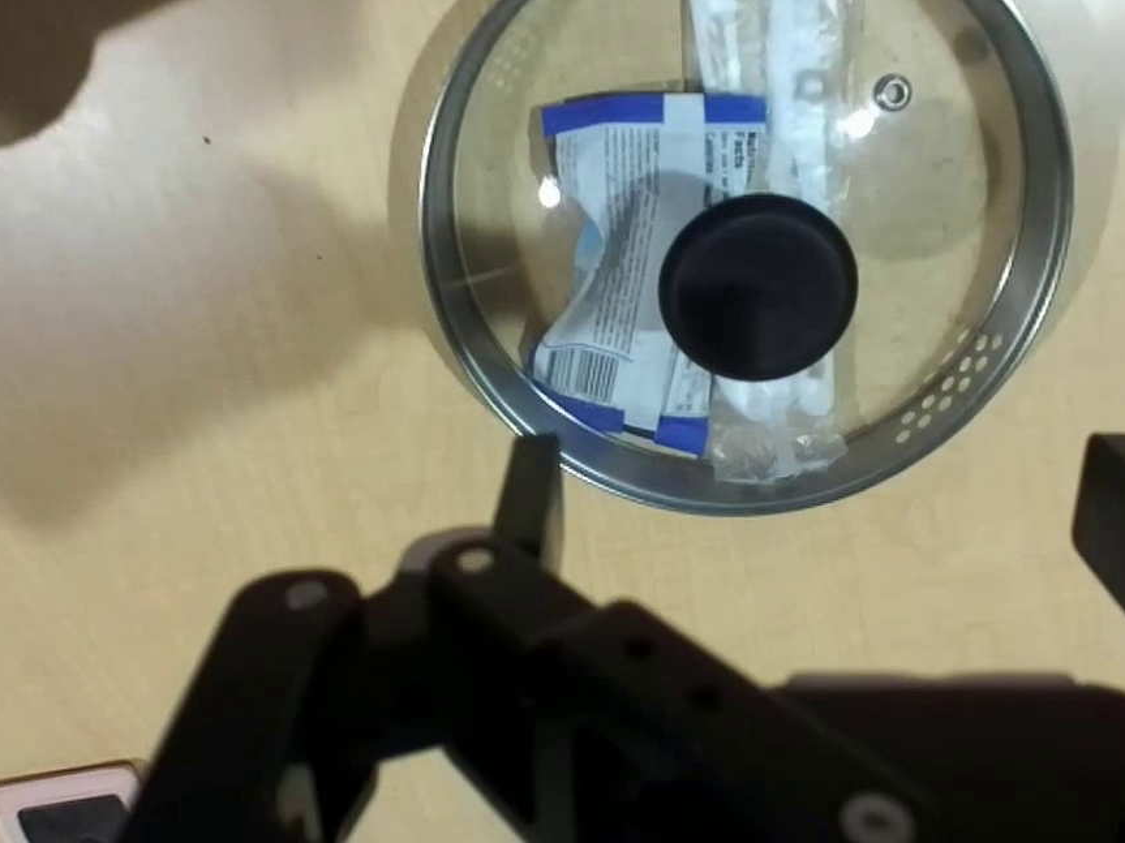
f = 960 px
1. If a horizontal line swept up the image from its bottom edge, which would it touch first, the lid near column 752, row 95 or the round black knob?
the round black knob
2. Measuring x from the photo's centre, increasing to the left, is the lid's horizontal error negative or positive?
negative
